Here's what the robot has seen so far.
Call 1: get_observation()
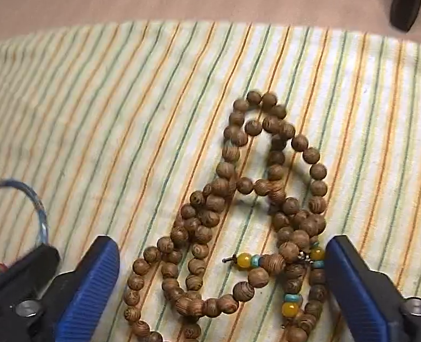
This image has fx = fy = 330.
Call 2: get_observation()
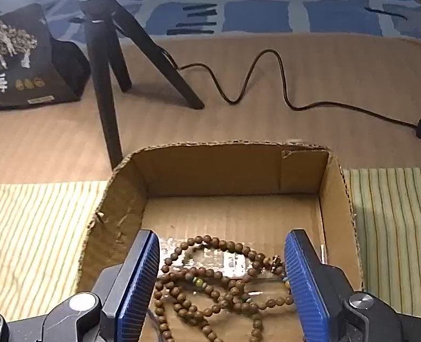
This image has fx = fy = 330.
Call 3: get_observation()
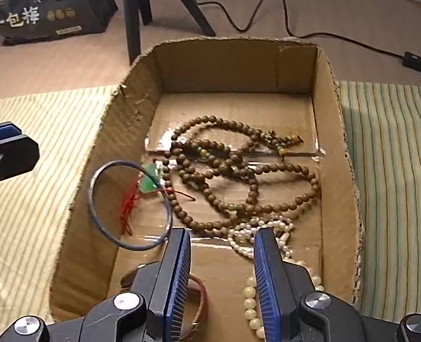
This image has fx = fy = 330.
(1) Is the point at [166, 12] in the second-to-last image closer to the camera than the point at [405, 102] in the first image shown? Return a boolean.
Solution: False
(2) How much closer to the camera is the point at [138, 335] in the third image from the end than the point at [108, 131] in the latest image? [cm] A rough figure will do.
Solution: 14 centimeters.
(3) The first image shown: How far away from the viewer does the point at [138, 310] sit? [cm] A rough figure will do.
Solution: 12 centimeters.
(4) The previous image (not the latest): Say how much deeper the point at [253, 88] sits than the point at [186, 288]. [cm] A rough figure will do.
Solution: 14 centimeters.
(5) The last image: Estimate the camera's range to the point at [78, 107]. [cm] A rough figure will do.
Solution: 36 centimeters.
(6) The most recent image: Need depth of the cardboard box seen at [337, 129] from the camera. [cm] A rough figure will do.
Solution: 23 centimeters.
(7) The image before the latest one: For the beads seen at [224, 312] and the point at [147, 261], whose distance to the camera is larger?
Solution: The beads seen at [224, 312].
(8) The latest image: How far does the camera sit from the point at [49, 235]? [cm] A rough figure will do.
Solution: 27 centimeters.
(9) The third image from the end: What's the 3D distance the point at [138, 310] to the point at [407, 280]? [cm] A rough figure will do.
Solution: 10 centimeters.
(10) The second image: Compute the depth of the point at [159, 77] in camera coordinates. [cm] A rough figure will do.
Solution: 42 centimeters.
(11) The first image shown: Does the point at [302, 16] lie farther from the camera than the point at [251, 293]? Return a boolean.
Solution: True
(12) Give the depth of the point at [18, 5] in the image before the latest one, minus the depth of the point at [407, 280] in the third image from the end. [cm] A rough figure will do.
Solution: 64 centimeters.
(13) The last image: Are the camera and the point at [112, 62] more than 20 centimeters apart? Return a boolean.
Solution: True
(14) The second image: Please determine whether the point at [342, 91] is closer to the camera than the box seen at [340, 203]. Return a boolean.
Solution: False
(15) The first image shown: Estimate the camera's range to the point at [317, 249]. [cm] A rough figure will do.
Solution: 12 centimeters.
